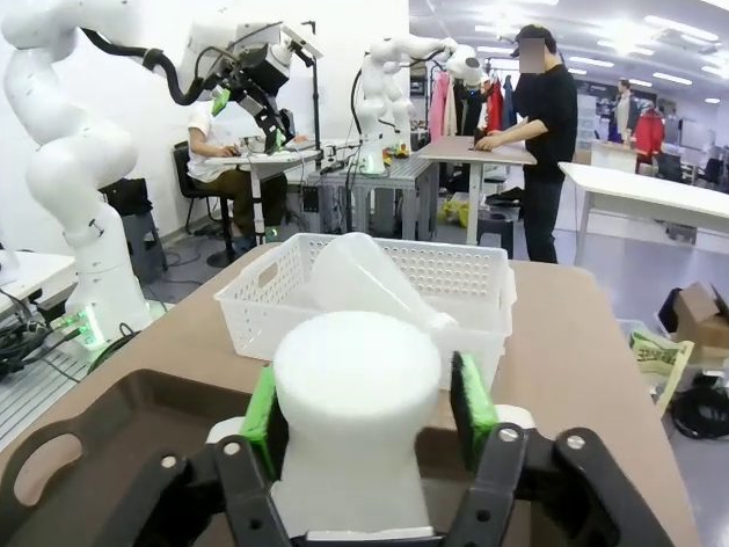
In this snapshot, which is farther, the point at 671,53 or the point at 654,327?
the point at 671,53

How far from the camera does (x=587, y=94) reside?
16.216 ft

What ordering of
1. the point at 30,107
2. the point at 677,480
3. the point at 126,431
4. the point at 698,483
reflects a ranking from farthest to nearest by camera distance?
1. the point at 698,483
2. the point at 30,107
3. the point at 126,431
4. the point at 677,480

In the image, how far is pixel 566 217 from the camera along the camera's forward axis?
3.801 metres

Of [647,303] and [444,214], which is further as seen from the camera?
[444,214]

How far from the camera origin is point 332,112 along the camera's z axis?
3.271m

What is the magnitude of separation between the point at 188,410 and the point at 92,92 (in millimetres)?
3087

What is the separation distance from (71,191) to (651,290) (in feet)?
10.217

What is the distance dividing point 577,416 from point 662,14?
5.677 metres

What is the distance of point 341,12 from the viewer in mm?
2962

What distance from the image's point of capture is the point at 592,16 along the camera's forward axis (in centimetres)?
401.5

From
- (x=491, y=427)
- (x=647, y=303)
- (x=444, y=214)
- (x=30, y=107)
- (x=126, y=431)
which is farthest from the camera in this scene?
(x=444, y=214)

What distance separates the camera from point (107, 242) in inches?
25.19

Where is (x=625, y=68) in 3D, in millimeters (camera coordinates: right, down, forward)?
(3540, -2815, 4466)

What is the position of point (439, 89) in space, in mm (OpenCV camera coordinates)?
(747, -1832, 3872)

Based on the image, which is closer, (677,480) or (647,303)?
(677,480)

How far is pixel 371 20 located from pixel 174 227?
251.0cm

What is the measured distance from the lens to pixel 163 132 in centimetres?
319.4

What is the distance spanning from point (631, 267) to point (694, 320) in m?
1.609

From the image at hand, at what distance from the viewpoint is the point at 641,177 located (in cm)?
163.3

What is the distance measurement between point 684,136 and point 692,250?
2665mm

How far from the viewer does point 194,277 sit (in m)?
2.831

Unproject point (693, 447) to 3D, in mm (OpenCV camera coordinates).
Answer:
(1295, 674, 1178)
